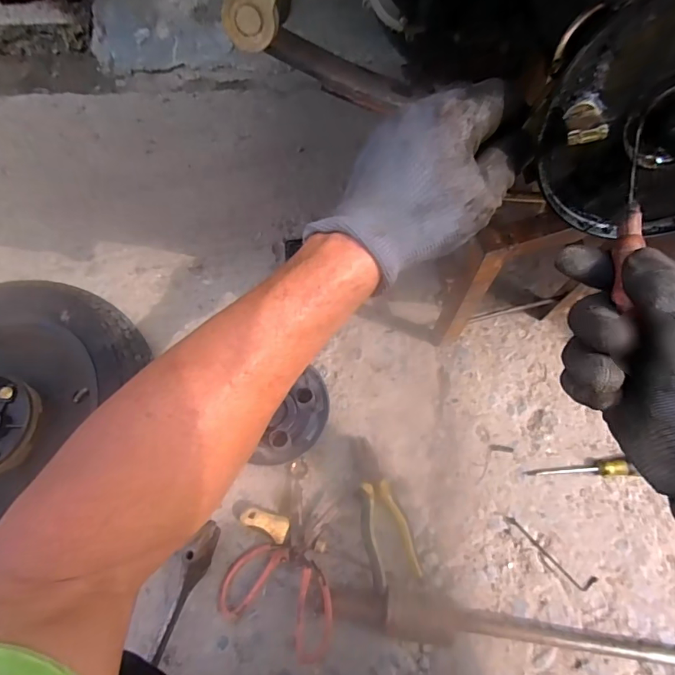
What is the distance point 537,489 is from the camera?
605 millimetres

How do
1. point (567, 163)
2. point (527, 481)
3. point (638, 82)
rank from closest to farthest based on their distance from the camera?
point (638, 82)
point (567, 163)
point (527, 481)

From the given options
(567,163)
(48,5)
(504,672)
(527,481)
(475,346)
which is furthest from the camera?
(48,5)

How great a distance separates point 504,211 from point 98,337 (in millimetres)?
543

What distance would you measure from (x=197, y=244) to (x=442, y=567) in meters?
0.63

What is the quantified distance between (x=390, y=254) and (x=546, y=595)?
542 millimetres

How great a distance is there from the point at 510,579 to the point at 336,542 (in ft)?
0.74

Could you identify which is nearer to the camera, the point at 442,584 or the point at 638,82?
the point at 638,82

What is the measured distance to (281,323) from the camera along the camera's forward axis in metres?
0.24

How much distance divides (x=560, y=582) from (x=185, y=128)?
99.7 centimetres

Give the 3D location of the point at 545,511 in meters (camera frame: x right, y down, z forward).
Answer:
(0.280, 0.234, 0.597)

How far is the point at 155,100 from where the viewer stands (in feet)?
3.04

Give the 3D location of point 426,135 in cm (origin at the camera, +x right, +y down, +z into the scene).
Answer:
(4.9, -11.0, 24.1)

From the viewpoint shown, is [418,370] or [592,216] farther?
[418,370]

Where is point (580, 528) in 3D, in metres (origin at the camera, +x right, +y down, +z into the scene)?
(0.321, 0.253, 0.586)

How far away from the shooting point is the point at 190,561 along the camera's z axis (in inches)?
20.57

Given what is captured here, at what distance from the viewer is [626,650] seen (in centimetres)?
52.0

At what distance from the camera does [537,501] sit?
1.972 ft

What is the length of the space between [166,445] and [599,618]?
0.60 meters

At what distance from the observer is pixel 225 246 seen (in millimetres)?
769

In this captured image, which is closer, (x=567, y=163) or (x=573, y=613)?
(x=567, y=163)

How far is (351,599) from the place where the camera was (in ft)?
1.84

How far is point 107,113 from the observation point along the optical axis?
36.55 inches
